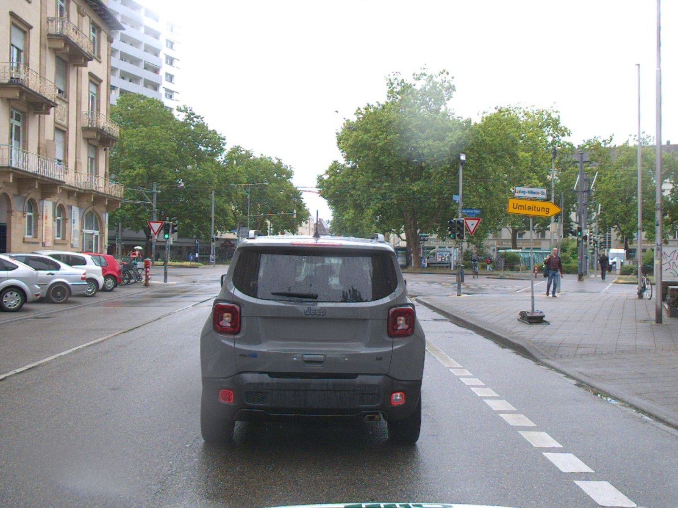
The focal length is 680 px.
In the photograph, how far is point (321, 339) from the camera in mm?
4949

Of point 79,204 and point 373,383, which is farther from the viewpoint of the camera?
point 79,204

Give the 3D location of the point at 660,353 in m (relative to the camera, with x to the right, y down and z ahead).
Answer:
(4.97, 1.47, 10.41)

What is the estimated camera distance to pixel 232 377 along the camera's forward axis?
496cm

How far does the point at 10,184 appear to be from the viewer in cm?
3115

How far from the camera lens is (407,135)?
70099mm

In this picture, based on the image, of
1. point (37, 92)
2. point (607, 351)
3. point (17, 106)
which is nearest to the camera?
point (607, 351)

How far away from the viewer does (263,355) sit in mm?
4924

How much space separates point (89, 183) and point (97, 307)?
65.6 feet

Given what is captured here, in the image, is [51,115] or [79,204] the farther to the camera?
[79,204]

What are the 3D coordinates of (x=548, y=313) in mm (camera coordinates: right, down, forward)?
(5304, 1450, 17186)

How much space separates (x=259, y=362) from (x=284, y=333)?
0.27 metres

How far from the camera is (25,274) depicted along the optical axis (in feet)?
60.8

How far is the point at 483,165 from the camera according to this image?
2702 inches

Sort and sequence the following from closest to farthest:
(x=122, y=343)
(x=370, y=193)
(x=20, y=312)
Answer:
1. (x=122, y=343)
2. (x=20, y=312)
3. (x=370, y=193)

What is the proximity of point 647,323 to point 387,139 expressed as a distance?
58244 mm

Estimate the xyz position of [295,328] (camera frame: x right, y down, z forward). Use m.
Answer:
(-0.31, 0.51, 4.96)

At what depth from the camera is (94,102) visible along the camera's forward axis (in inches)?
1688

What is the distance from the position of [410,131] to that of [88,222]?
37.4 m

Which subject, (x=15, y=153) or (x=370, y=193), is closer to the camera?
(x=15, y=153)

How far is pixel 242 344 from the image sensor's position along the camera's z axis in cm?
490

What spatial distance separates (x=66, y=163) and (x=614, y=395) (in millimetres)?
35609

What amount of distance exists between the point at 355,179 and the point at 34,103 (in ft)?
142
